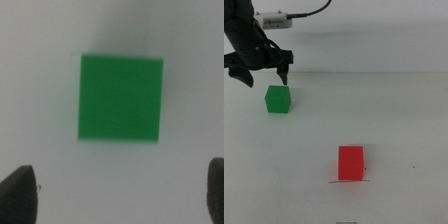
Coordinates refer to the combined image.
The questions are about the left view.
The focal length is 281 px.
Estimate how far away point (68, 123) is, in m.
0.211
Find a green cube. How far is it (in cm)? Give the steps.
Location: (120, 98)
Edge pixels: (117, 141), (122, 55)
Apparent size = √((122 - 117)² + (141 - 55)²) = 86 px
Real size ≈ 4.8 cm
Distance = focal length · real size / apparent size = 281 · 4.8 / 86 = 15.7 cm
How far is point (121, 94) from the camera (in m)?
0.160
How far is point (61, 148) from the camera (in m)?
0.211
